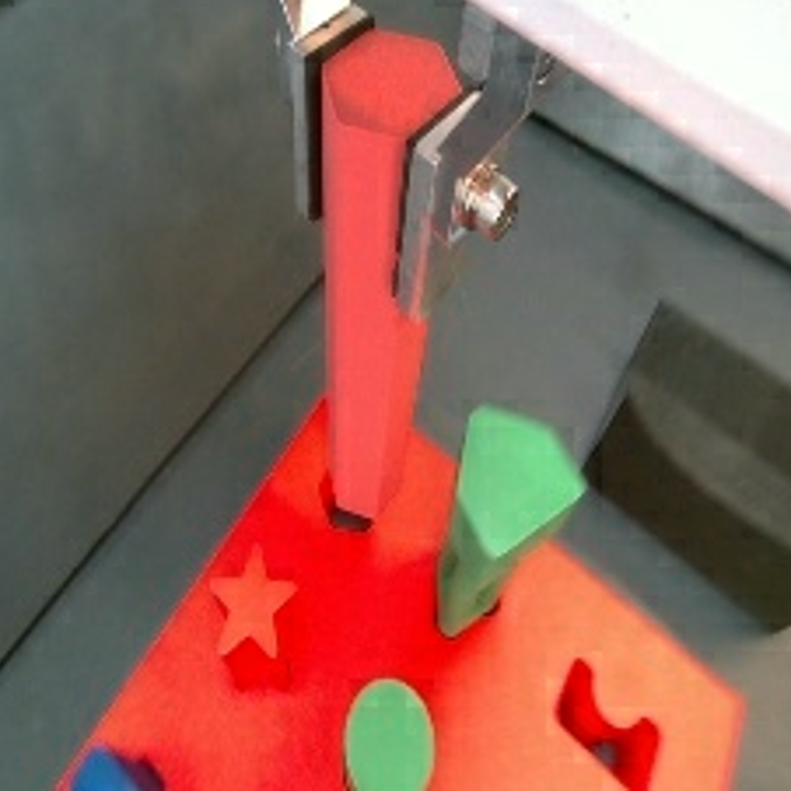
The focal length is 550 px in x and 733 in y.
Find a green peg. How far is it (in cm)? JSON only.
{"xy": [390, 736], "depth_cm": 19.5}
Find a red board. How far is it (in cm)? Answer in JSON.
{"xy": [365, 603], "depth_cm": 26.6}
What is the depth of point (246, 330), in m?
0.380
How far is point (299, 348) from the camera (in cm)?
39.4
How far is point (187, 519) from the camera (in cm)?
33.8
